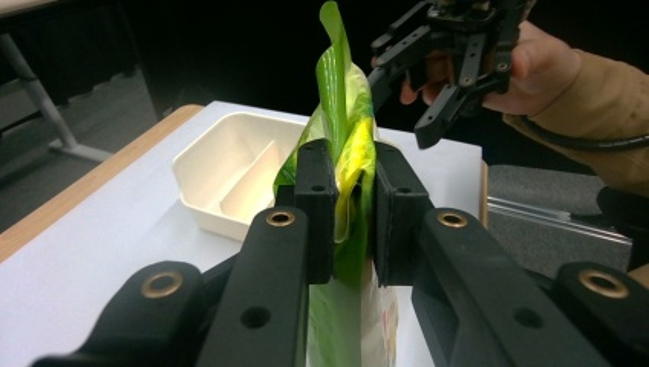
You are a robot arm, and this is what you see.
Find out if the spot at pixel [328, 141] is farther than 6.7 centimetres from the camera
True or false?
True
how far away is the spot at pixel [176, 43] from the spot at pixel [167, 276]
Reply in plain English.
A straight line from the spot at pixel [167, 276] to the spot at pixel [176, 43] would be 158.0 centimetres long.
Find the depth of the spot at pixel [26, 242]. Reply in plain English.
The z-distance from the camera to the spot at pixel [26, 242] is 42.0 centimetres.
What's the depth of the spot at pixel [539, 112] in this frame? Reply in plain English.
In camera coordinates, the spot at pixel [539, 112] has a depth of 28.7 centimetres.
